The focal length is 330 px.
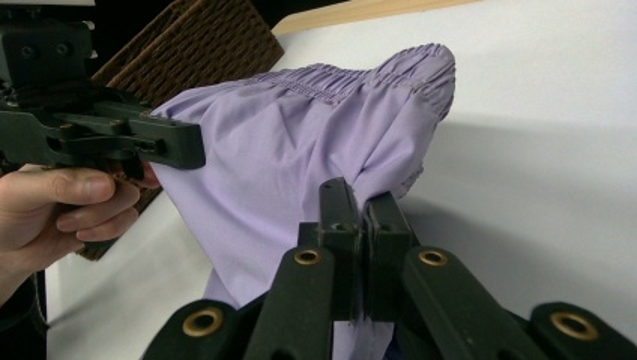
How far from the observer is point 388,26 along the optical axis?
1.170 feet

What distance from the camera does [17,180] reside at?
184mm

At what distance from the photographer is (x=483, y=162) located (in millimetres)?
191

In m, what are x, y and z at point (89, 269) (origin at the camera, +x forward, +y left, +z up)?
(0.400, 0.283, -0.111)

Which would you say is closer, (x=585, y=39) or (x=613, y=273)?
(x=613, y=273)

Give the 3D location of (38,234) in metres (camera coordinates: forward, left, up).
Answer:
(0.220, 0.190, -0.037)

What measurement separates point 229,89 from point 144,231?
11.27 inches

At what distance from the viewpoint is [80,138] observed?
16.7cm

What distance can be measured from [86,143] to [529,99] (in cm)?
25.3

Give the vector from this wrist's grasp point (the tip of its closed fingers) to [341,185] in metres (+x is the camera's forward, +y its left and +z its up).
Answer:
(-0.013, 0.002, 0.005)

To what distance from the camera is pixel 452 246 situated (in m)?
0.17

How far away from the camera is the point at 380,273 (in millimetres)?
77

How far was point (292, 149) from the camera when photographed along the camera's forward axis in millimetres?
127

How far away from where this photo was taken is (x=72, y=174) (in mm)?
182

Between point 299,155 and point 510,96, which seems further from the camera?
point 510,96

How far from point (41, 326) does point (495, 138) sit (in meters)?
0.49

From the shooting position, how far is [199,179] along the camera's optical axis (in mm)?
163

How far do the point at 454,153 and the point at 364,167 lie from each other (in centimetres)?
12.9

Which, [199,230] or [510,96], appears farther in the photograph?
[510,96]

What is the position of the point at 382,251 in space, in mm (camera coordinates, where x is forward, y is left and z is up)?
(76, -15, -17)

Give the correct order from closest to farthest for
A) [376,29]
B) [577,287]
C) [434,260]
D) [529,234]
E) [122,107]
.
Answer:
1. [434,260]
2. [577,287]
3. [529,234]
4. [122,107]
5. [376,29]

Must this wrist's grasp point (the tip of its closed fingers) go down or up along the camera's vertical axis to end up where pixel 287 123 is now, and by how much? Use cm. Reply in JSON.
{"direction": "up", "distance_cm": 3.0}

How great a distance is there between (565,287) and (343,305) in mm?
113

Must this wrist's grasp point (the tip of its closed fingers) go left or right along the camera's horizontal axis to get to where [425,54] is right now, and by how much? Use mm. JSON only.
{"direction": "right", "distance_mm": 31}

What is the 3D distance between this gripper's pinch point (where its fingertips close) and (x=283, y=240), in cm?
2.8

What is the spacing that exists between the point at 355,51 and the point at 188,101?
0.24 meters

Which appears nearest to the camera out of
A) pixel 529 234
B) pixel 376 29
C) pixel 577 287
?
pixel 577 287
